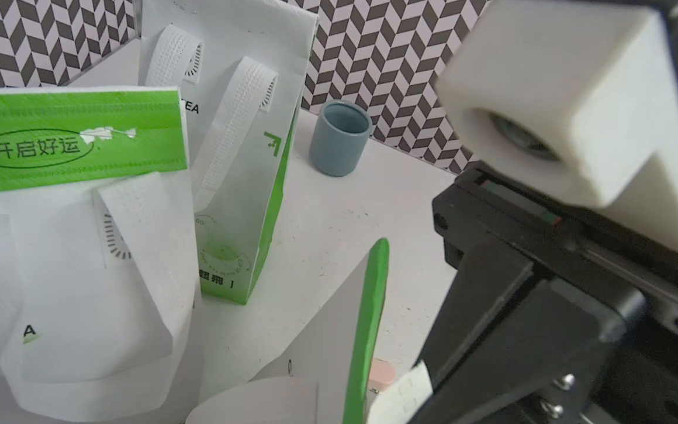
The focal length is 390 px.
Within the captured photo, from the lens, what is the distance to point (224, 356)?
35.4cm

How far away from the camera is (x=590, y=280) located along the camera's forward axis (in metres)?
0.116

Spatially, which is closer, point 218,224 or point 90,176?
point 90,176

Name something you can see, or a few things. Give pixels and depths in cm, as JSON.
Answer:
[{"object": "receipt", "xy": [391, 414], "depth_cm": 10.8}]

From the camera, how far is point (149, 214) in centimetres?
15.7

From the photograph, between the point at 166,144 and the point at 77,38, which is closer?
the point at 166,144

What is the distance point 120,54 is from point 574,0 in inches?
26.83

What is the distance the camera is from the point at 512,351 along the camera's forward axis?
113 mm

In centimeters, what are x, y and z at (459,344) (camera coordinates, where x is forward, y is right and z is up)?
(11.9, 3.5, -3.7)

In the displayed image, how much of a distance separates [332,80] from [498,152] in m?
0.632

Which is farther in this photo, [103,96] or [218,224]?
[218,224]

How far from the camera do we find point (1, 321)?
13.6 cm

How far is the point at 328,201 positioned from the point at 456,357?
0.415 meters

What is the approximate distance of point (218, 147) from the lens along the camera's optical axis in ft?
0.918

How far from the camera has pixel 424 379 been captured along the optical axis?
0.115m

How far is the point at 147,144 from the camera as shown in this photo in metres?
0.156

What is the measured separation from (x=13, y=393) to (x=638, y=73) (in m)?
0.231

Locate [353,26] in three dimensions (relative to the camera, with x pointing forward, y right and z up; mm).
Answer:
(627, 20, 264)
